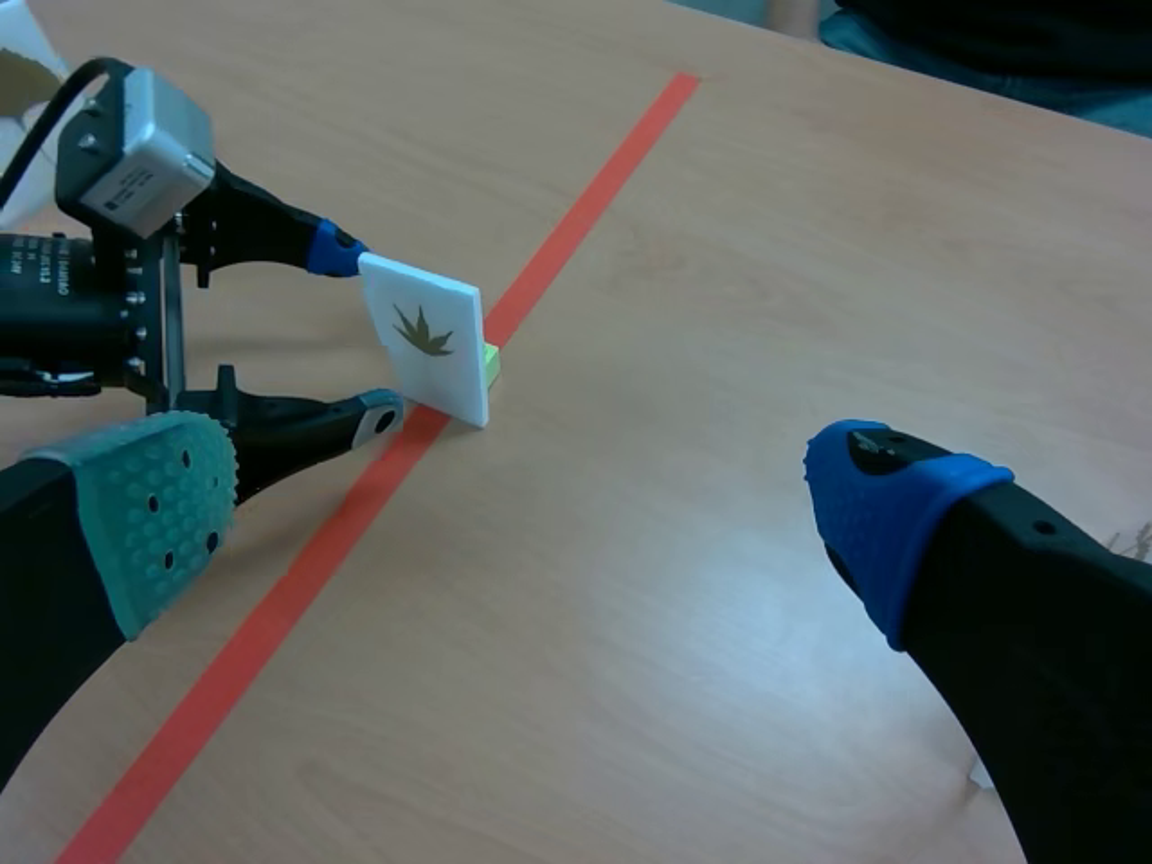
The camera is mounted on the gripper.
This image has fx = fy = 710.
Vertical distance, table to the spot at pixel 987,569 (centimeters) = 24.1
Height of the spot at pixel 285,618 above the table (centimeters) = 0.0
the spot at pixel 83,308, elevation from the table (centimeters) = 11.8
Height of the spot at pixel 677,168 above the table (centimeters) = 0.0
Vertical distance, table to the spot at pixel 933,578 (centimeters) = 23.1
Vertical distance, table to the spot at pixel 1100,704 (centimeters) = 24.7
